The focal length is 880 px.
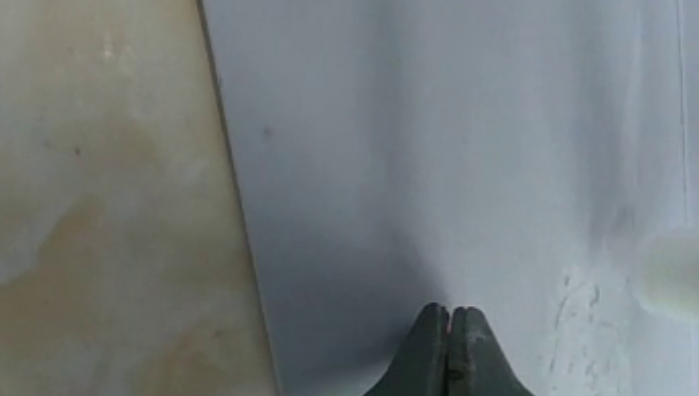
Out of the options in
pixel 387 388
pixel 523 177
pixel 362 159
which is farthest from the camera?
pixel 523 177

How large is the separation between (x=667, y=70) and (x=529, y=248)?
0.053m

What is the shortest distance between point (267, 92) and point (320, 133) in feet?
0.036

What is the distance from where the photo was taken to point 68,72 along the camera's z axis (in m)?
0.114

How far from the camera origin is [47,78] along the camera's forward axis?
0.369 feet

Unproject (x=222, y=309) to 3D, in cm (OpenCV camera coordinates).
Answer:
(-1.8, 1.6, 13.1)

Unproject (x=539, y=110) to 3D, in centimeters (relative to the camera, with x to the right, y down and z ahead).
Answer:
(3.6, -1.6, 16.2)

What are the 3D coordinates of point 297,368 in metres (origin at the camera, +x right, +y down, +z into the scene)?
(-0.008, 0.027, 0.139)

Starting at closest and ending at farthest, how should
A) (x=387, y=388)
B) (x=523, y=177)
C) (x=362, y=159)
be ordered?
(x=387, y=388) < (x=362, y=159) < (x=523, y=177)

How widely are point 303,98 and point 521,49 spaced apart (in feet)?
0.152

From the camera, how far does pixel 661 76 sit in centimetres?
18.1

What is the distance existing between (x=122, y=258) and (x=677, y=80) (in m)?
0.124

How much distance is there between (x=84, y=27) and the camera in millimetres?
114

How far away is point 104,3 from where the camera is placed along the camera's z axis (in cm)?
11.5

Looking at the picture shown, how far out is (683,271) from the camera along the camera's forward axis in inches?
6.06

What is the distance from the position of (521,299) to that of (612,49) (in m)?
0.053

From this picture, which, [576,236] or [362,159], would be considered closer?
[362,159]

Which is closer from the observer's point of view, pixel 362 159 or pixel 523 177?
pixel 362 159

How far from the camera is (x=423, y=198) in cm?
14.9

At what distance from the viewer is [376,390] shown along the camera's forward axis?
107 mm

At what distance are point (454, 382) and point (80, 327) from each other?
0.163ft

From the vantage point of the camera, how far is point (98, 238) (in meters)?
0.119
